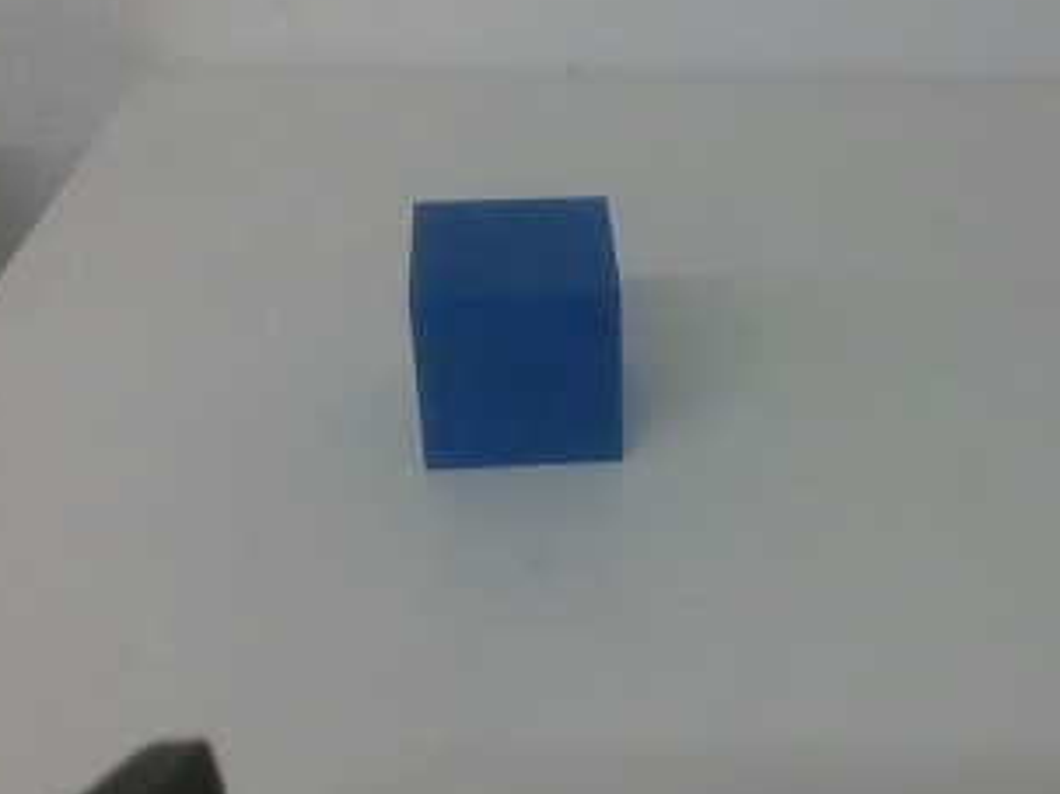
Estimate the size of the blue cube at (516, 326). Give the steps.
Actual span: about 6.7 cm
Edge pixels: (512, 202), (521, 464)
Span in the image = sqrt((521 - 512)^2 + (464 - 202)^2) = 262 px
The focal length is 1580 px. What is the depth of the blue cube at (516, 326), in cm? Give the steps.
Depth = focal length * actual span / span in the image = 1580 * 6.7 / 262 = 40.4 cm
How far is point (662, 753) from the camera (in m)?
0.32
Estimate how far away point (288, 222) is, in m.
0.52
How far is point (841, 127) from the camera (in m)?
0.59
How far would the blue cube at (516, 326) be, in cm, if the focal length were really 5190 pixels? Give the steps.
Depth = focal length * actual span / span in the image = 5190 * 6.7 / 262 = 132.7 cm
